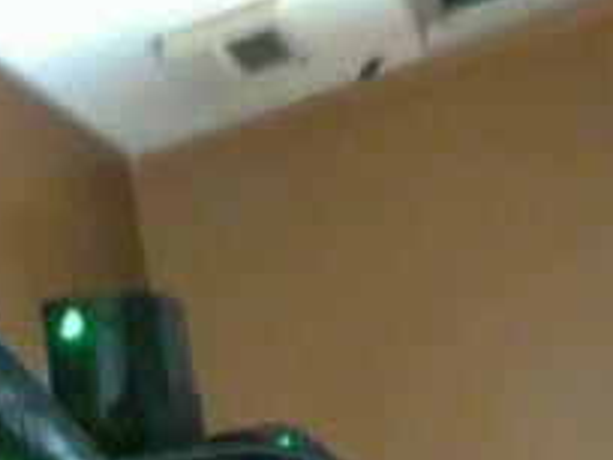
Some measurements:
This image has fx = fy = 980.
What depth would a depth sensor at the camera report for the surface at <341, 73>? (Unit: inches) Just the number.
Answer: 43.1
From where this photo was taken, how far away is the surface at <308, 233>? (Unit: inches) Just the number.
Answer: 43.4
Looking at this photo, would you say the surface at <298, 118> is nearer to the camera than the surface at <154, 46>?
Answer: no
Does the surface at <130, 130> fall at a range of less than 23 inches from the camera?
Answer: no
